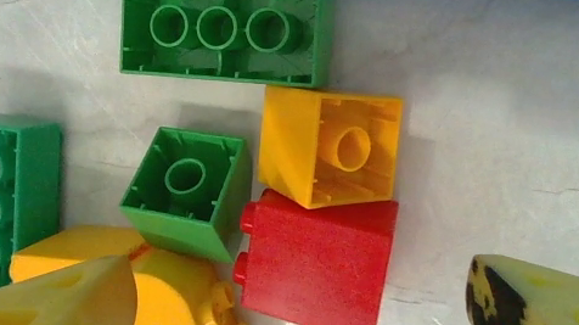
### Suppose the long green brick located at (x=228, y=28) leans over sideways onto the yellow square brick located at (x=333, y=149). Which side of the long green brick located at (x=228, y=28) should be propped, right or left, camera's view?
Right

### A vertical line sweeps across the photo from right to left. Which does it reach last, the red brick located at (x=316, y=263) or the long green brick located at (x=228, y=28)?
The long green brick

